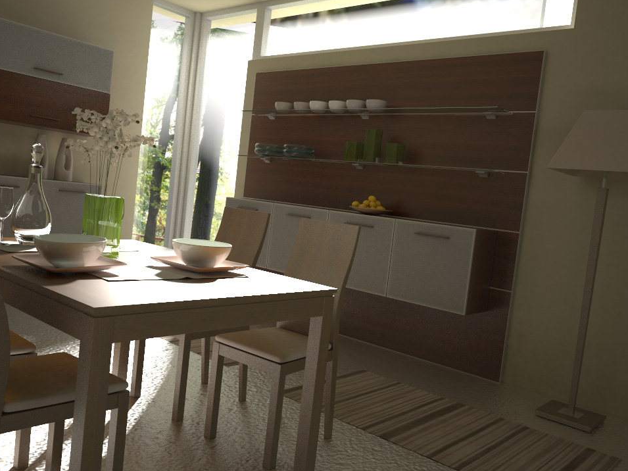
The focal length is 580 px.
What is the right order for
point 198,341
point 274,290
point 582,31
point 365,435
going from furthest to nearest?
point 198,341 > point 582,31 > point 365,435 > point 274,290

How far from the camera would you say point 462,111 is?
13.4 feet

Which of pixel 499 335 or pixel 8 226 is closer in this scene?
pixel 499 335

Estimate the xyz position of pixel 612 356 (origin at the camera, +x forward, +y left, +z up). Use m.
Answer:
(3.59, -1.83, -0.74)

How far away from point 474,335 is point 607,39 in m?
2.10

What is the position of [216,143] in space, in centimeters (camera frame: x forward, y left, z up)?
(625, 105, 99)

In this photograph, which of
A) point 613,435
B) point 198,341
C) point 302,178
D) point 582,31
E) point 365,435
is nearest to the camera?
point 365,435

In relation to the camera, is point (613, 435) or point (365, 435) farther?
point (613, 435)

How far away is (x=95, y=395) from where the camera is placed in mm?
1514

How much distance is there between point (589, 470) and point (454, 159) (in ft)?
7.44

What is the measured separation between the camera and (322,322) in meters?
2.20

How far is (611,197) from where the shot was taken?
142 inches

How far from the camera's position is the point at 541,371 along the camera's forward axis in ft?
12.7

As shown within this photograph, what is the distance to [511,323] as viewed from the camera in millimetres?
4004

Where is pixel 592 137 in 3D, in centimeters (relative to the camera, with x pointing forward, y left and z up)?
(323, -154, 54)

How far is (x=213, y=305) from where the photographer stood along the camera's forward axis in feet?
5.86

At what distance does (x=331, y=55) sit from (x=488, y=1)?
140 cm

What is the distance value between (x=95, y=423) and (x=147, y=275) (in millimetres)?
616

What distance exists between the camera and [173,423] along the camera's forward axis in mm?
2736

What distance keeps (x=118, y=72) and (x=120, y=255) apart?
382 centimetres

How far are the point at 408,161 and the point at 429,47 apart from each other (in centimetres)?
88

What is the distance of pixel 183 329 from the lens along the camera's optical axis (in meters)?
1.71

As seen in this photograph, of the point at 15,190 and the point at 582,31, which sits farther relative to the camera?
the point at 15,190
